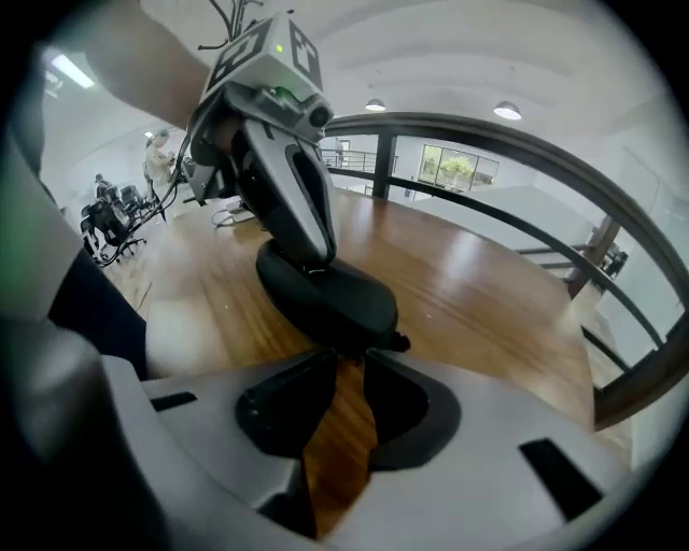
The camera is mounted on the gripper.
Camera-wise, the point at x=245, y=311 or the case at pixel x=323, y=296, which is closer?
the case at pixel x=323, y=296
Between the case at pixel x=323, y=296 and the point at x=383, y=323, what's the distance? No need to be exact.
4 cm
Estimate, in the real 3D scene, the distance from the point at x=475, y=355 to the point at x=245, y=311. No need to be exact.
23 cm
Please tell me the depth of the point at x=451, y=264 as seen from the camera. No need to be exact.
22 cm
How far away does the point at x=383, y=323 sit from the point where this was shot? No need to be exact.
10 cm
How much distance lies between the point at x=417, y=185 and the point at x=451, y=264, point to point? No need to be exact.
39 cm
